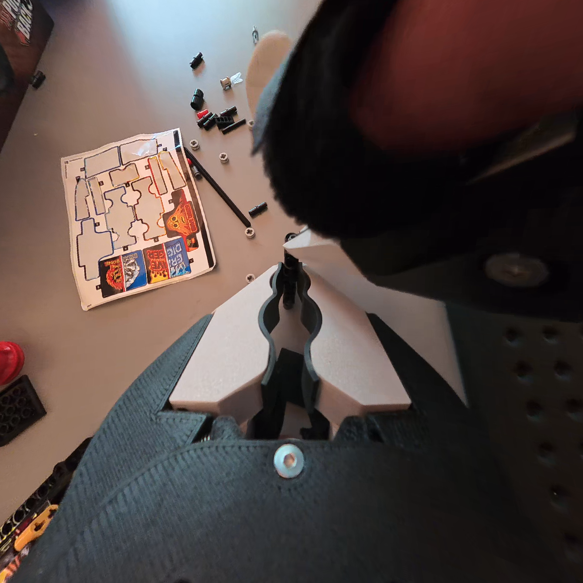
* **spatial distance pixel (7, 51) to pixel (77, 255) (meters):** 0.203
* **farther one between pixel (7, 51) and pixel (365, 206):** pixel (7, 51)
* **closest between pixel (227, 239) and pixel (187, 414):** pixel (187, 414)
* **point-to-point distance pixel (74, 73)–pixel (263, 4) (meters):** 0.203
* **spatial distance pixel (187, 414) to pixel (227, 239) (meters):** 0.154
